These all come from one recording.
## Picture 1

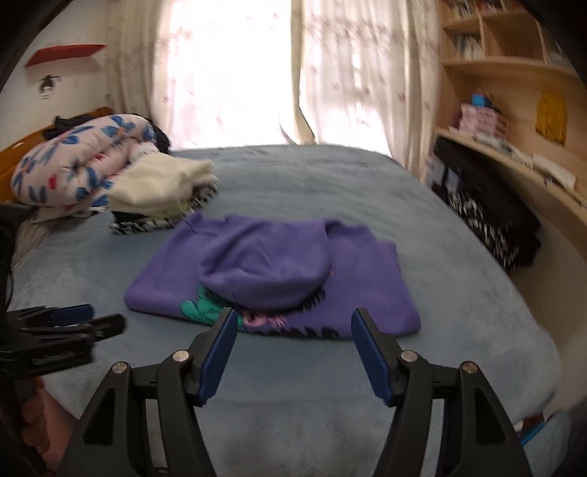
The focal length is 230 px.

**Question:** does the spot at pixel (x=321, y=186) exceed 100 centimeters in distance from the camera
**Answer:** no

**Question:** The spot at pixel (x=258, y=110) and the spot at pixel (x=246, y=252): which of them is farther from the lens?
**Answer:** the spot at pixel (x=258, y=110)

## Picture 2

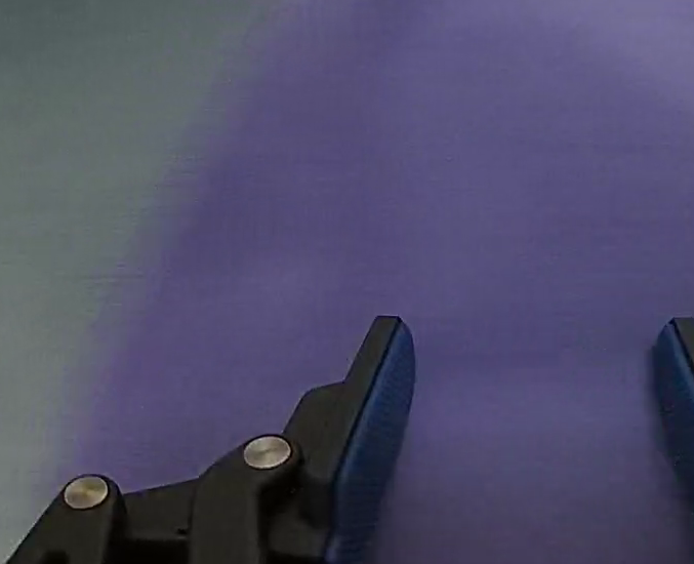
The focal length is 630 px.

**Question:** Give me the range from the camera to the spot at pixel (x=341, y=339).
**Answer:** 12.6 centimeters

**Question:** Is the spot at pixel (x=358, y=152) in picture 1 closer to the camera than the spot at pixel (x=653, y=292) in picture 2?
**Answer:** no

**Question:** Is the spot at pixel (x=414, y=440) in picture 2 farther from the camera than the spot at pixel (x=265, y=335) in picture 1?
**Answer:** no

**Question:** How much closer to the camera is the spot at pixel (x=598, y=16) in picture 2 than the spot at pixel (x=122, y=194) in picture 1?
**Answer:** 31.3 centimeters

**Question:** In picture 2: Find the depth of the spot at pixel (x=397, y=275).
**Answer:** 13.2 centimeters

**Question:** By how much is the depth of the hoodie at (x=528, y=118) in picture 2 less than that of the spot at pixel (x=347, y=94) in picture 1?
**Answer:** 94.1 centimeters

